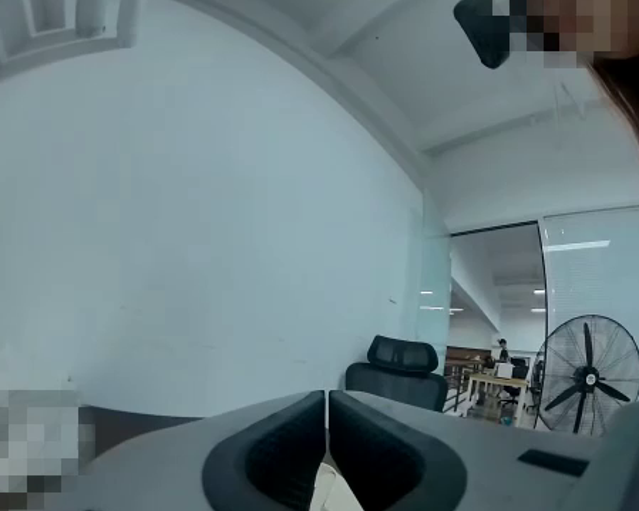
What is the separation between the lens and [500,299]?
5.326m

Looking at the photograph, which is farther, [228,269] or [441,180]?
[441,180]

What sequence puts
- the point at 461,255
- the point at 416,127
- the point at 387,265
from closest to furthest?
the point at 387,265 → the point at 416,127 → the point at 461,255

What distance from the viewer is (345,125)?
4.513 feet

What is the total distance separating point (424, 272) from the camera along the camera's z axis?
1.680 m

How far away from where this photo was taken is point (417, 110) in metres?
2.284

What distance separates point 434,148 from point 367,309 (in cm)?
259.9

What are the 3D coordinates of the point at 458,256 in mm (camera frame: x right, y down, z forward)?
(2188, -31, 3034)

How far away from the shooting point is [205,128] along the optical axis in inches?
30.48

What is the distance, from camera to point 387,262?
1430 millimetres

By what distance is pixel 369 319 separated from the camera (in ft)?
3.984

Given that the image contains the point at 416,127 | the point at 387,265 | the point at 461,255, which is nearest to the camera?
the point at 387,265

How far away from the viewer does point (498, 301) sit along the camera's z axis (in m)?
5.394

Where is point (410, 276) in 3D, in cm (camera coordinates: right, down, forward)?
(72.3, 15.8, 161.8)

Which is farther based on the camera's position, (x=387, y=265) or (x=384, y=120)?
(x=384, y=120)

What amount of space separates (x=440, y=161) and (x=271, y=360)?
3201 mm

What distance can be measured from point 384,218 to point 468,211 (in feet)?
4.781

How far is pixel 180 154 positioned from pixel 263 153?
14.09 inches

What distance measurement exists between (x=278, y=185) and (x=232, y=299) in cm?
53.2

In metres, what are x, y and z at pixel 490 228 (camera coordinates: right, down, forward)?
(1.845, -0.353, 1.984)

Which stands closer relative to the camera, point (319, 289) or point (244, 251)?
point (244, 251)

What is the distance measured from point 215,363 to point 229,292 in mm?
258

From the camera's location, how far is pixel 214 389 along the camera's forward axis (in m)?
0.618
